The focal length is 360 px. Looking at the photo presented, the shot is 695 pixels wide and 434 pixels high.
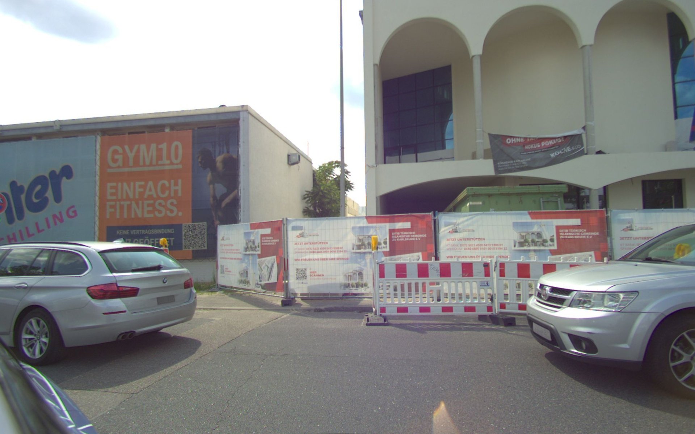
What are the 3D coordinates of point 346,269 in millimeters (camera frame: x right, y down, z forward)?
(95, 1208, 8285)

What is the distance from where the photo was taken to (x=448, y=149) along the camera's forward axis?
20261mm

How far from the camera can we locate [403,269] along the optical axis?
21.5 feet

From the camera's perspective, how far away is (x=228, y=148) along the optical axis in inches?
658

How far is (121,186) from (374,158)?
12263 millimetres

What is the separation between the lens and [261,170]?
17540mm

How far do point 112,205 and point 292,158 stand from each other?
962 cm

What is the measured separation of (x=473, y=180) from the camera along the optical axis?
17450 mm

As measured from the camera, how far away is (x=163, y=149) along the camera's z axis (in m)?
17.2

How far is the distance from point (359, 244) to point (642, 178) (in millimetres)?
14355

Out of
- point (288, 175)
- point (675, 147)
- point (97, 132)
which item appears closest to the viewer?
point (675, 147)

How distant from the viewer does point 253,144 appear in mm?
16801

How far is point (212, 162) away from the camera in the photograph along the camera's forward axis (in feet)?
55.0

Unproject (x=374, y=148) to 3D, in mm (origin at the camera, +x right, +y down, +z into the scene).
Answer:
(1370, -2797, 15363)

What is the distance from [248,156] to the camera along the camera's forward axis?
16231 mm

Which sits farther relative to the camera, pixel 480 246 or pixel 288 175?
pixel 288 175

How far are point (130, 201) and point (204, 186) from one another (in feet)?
12.8

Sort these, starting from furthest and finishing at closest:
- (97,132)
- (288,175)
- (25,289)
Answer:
(288,175) > (97,132) > (25,289)

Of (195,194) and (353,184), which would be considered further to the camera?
(353,184)

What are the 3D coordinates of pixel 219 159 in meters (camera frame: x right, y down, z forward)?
(-5.71, -2.53, 16.75)

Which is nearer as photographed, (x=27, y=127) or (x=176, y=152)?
(x=176, y=152)

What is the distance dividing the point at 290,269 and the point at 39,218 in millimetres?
16966

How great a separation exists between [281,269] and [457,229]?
4107 millimetres
